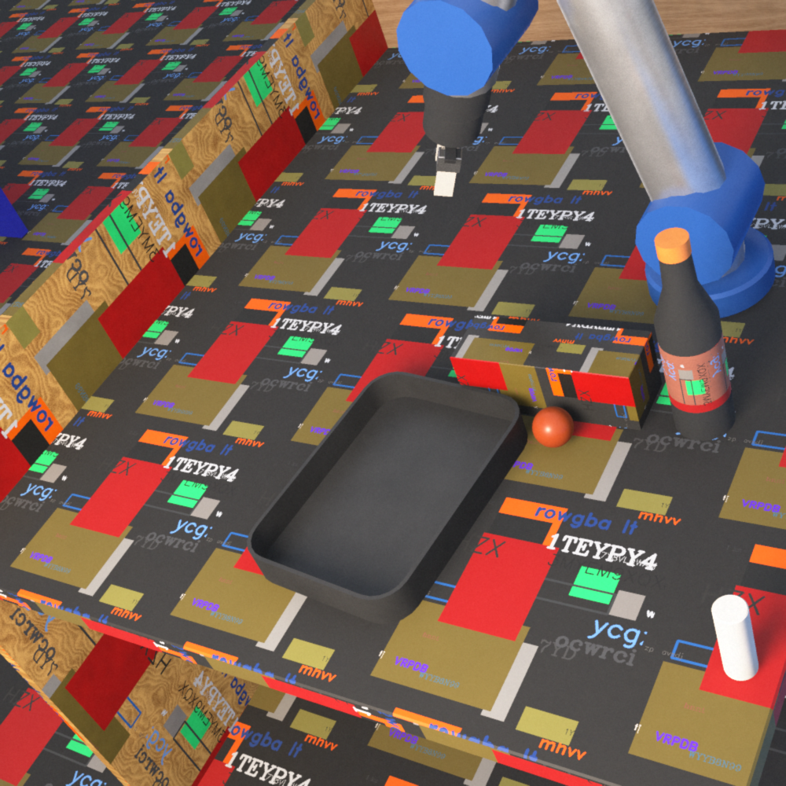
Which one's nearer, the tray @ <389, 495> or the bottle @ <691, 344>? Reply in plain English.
In the depth comparison of the tray @ <389, 495> and the bottle @ <691, 344>, the closer one is the bottle.
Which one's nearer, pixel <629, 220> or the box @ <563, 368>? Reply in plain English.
In the depth comparison of pixel <629, 220> and the box @ <563, 368>, the closer one is the box @ <563, 368>.
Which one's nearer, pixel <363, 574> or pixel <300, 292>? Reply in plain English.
In the depth comparison of pixel <363, 574> and pixel <300, 292>, the closer one is pixel <363, 574>.
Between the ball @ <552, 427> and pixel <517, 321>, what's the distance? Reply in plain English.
The distance separating the ball @ <552, 427> and pixel <517, 321> is roughly 0.14 m.
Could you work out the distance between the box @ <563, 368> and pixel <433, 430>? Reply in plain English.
The straight-line distance between the box @ <563, 368> and pixel <433, 430> is 0.18 m.
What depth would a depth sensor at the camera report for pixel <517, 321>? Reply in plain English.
Seen from the camera, pixel <517, 321> lies at a depth of 1.24 m.
